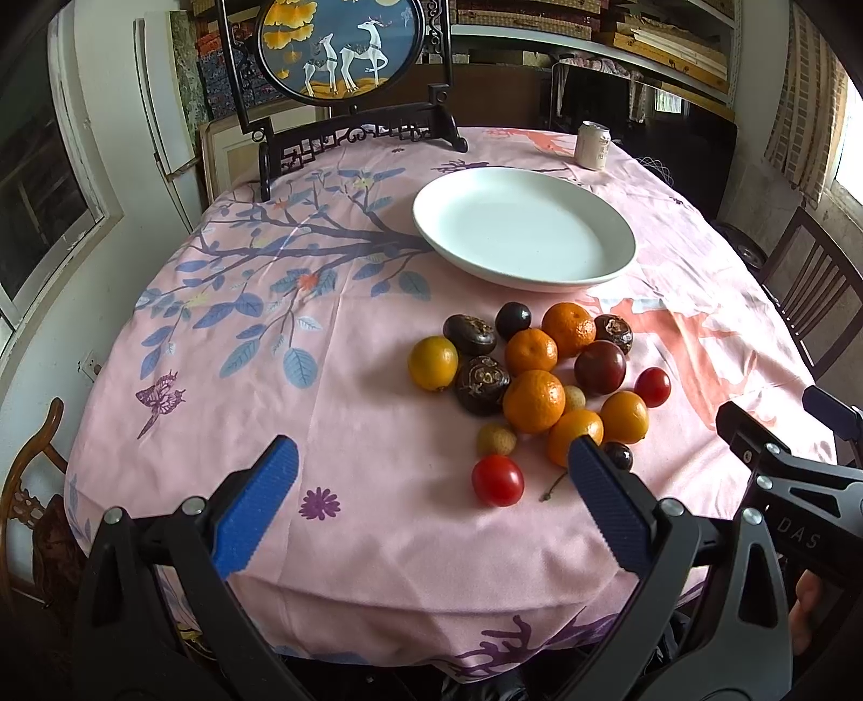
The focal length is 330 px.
what depth is the plate at (x=522, y=229) at 356mm.
Looking at the lemon at (x=432, y=361), how wide is it? 33mm.
Need depth of the red tomato at (x=499, y=480) from the camera. 169mm.
